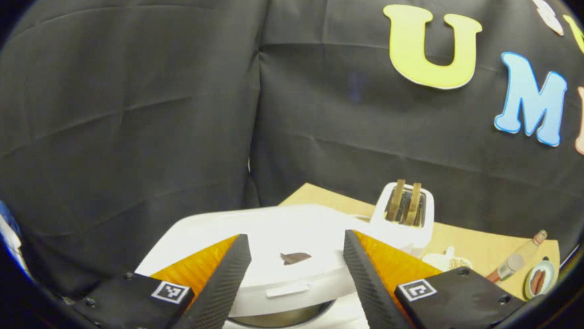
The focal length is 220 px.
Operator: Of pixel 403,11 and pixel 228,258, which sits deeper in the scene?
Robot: Pixel 403,11.
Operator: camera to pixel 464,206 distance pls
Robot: ~60.8cm.
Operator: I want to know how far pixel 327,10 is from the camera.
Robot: ~58.1cm.
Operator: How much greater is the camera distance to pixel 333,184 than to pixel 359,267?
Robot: ~75.5cm.
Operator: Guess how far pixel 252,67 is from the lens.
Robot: ~77.7cm.
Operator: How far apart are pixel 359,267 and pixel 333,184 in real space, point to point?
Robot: ~76.7cm.
